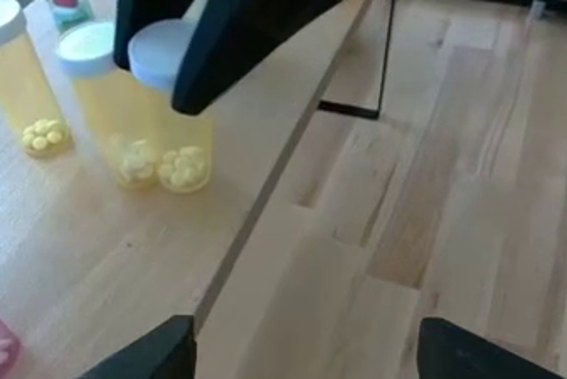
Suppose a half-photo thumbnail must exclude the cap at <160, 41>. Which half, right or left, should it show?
right
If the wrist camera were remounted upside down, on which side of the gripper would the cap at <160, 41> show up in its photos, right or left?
right
